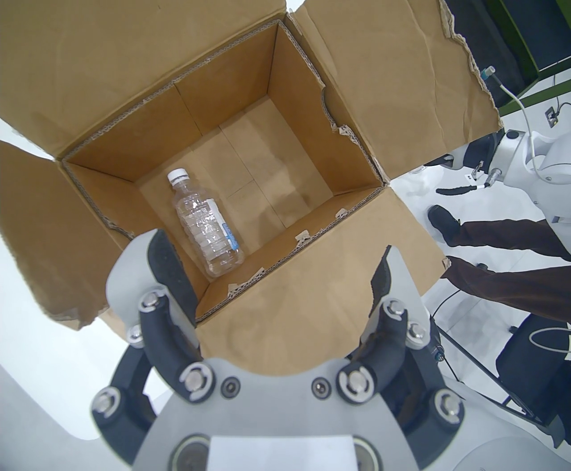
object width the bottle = 6.3 centimetres
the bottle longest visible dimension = 18.3 centimetres
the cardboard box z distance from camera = 34.3 centimetres
